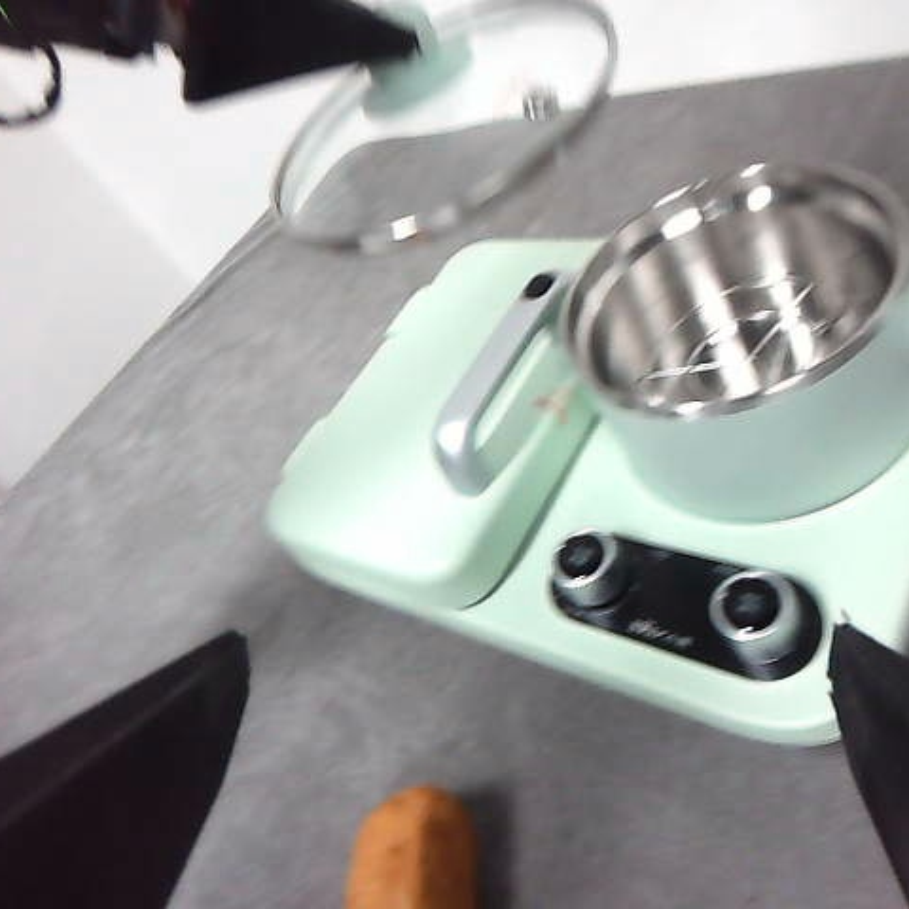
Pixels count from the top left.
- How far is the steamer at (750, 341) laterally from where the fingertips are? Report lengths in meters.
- right by 0.10 m
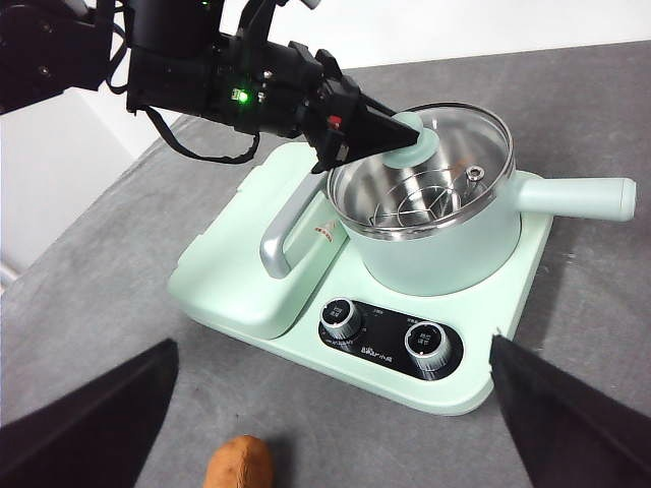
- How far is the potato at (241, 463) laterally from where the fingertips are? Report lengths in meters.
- left by 0.07 m
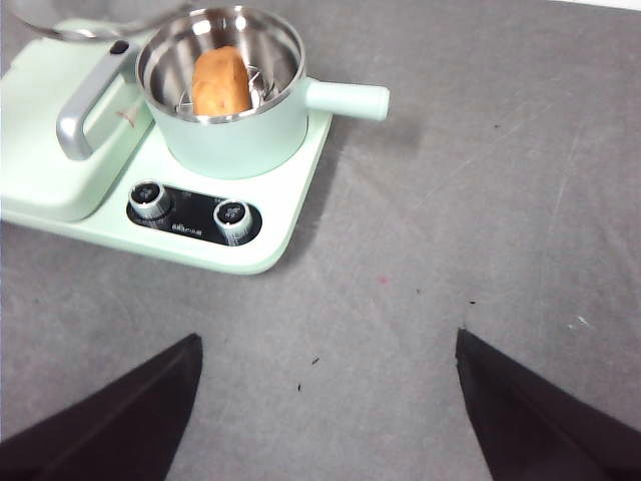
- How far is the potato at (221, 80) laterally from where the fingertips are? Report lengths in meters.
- left by 0.10 m
